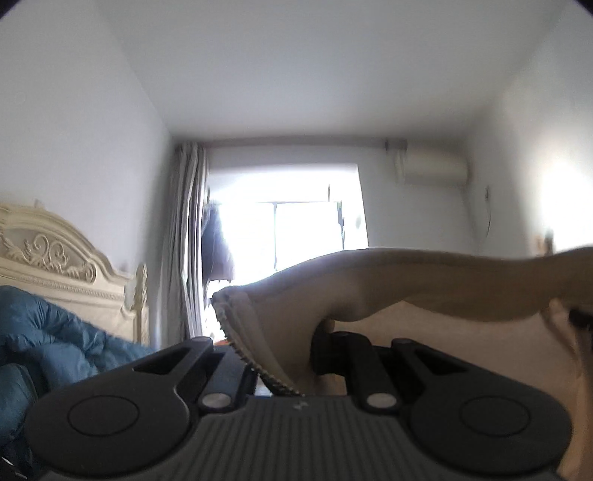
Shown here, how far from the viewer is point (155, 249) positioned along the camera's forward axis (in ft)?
7.663

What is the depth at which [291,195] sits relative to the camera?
3.114m

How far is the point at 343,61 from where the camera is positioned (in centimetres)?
187.2

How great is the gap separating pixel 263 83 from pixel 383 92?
104.8 centimetres

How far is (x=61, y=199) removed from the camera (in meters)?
1.187

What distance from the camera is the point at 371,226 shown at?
255.2 centimetres

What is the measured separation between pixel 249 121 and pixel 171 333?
2120 mm

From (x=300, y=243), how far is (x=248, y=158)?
1063 millimetres

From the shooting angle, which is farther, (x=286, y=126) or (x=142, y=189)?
(x=286, y=126)

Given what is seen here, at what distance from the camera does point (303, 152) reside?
2.832 metres

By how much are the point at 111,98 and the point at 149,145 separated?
0.733m

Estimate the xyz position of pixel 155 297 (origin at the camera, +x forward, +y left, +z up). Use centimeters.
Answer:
(220.8, 124.4, -48.7)

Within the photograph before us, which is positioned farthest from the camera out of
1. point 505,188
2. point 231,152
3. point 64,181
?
point 231,152

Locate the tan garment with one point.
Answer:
(428, 286)

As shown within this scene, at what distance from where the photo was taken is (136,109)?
1968 millimetres

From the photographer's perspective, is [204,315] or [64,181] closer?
[64,181]

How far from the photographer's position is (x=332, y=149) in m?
2.834

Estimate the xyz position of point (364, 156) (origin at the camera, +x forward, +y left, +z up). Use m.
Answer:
(2.797, -0.714, 0.895)
